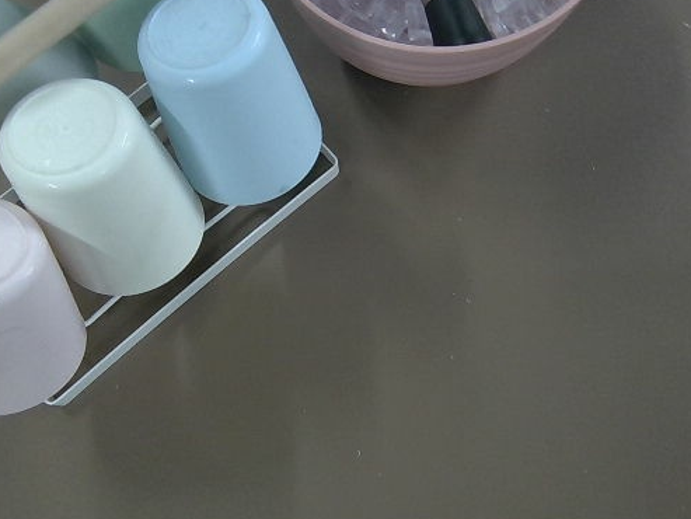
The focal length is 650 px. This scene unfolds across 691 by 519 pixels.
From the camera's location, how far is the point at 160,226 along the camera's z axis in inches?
11.57

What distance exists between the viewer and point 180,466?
37.4cm

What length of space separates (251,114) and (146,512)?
234 millimetres

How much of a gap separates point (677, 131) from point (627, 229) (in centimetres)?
7.6

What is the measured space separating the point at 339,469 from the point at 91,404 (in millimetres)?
152

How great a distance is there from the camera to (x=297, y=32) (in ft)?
1.478

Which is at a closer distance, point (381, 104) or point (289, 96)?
point (289, 96)

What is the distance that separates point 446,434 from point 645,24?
0.996 ft

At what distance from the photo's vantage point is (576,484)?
36.3cm

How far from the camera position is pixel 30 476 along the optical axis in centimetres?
37.5

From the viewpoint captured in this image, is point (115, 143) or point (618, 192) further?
point (618, 192)

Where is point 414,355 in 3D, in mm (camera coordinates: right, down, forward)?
(41, 57, 387)

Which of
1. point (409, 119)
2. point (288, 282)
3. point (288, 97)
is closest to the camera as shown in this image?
point (288, 97)

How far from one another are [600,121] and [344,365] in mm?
228

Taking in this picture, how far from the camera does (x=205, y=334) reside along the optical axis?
39.5 cm

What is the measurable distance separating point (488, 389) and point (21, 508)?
0.913 feet

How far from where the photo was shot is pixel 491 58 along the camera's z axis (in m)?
0.352

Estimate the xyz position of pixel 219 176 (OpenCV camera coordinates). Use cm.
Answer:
(-6.0, -3.9, 30.9)

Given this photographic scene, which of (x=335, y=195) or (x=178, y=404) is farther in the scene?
(x=335, y=195)

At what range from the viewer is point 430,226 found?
1.340 feet

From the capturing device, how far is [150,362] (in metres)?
0.391

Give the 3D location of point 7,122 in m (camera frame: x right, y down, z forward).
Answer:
(-0.135, -0.055, 0.261)

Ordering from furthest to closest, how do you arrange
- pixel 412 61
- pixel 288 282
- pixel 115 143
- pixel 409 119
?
pixel 409 119
pixel 288 282
pixel 412 61
pixel 115 143
